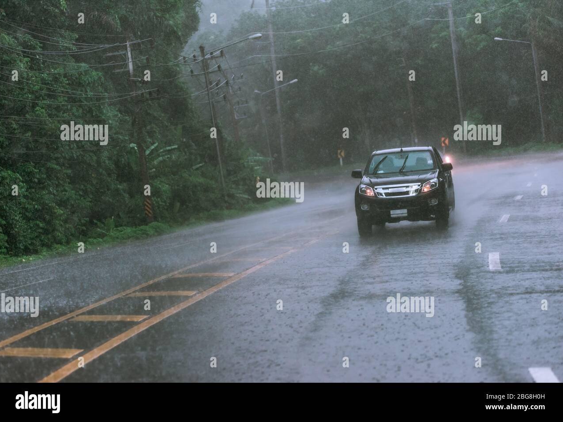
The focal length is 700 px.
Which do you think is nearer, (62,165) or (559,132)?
(62,165)

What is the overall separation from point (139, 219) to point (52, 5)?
9.50m

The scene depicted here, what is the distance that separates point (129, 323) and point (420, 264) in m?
4.69

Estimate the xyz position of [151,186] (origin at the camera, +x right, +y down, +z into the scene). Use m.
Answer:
(-5.90, -1.10, 31.52)

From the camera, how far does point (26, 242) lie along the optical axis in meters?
23.5

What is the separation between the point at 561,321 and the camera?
6524 millimetres

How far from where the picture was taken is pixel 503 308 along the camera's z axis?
7.18 metres

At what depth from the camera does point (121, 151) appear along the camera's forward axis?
31846 mm

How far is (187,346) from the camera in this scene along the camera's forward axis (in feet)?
21.2

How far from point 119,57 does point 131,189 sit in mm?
9378

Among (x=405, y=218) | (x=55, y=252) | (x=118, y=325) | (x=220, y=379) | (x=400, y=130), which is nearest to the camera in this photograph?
(x=220, y=379)

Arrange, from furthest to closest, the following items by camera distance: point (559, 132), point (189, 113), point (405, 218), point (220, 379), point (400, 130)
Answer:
point (400, 130) → point (559, 132) → point (189, 113) → point (405, 218) → point (220, 379)

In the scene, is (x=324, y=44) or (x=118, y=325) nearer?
(x=118, y=325)

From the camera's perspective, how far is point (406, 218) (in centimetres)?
1380

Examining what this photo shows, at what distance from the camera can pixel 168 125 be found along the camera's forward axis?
43.5m

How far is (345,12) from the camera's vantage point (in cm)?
7626

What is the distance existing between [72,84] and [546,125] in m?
49.8

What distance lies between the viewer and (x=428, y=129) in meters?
75.0

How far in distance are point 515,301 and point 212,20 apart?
29.1 m

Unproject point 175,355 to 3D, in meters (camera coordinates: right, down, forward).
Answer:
(-0.94, 1.28, 6.16)

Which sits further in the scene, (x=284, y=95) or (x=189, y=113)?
(x=284, y=95)

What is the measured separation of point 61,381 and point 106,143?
2517cm

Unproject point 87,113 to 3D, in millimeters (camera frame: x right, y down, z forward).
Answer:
(-7875, -3969, 28220)
